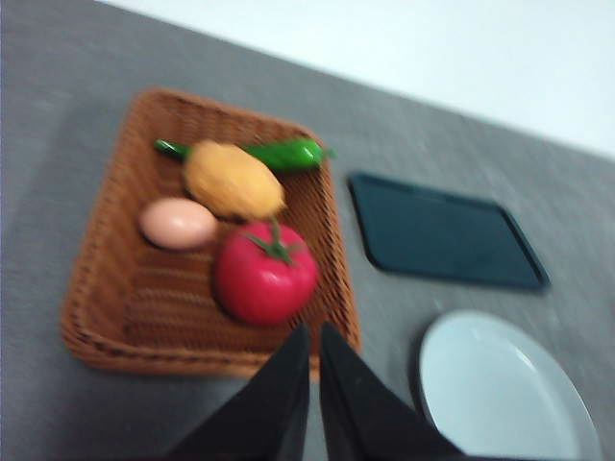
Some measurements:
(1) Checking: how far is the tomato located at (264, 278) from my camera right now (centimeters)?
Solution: 30.7 cm.
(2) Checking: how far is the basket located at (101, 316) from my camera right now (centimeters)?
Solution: 28.5 cm.
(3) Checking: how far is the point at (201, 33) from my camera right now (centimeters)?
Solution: 67.7 cm.
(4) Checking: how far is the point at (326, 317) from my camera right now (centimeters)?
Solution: 34.6 cm.
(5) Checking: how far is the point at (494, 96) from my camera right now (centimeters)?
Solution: 85.8 cm.
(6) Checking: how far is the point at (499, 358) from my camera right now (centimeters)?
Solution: 45.1 cm.
